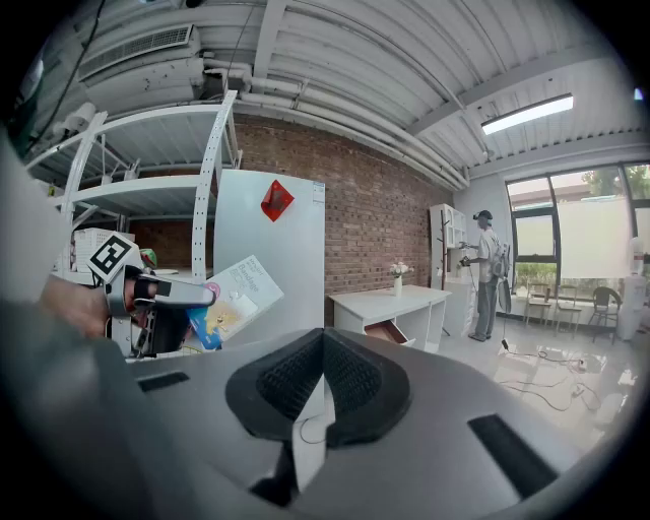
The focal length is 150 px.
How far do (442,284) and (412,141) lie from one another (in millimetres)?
1830

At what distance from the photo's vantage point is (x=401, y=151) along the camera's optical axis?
1.732 meters

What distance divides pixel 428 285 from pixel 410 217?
111.5 centimetres

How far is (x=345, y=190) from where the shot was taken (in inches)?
60.87

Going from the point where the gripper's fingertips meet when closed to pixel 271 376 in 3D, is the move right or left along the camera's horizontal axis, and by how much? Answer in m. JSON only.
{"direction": "left", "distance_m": 0.018}

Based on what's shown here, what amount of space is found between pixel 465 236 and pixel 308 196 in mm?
3094

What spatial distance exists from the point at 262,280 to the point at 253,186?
584 millimetres

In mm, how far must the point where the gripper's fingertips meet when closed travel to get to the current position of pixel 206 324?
168

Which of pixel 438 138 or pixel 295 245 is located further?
pixel 438 138

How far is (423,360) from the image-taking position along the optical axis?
6.0 centimetres

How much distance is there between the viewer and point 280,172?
1.273m

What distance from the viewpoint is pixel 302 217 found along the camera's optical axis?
0.731 meters

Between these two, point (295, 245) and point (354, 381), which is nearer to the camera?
point (354, 381)

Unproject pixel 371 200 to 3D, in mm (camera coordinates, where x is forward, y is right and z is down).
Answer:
(1685, 523, -645)

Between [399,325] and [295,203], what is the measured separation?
170.6 cm

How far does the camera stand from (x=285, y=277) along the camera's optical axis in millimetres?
700

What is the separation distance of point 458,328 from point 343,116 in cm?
297.0

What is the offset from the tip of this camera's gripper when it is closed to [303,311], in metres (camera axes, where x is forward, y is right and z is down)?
(0.628, -0.106, 0.219)

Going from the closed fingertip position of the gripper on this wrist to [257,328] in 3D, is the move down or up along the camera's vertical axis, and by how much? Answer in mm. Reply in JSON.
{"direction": "down", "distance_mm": 280}

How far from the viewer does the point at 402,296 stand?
56.23 inches

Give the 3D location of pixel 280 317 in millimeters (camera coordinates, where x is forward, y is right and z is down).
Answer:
(687, -214, 290)

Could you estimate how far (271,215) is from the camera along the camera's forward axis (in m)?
0.663

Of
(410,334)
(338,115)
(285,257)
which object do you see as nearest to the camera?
(285,257)

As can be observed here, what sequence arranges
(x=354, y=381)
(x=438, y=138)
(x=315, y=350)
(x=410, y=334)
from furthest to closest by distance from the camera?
(x=438, y=138) → (x=410, y=334) → (x=315, y=350) → (x=354, y=381)

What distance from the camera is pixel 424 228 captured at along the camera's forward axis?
6.968 feet

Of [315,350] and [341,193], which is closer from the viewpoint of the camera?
[315,350]

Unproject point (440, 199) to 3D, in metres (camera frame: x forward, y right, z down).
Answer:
(2.411, 2.149, -1.069)
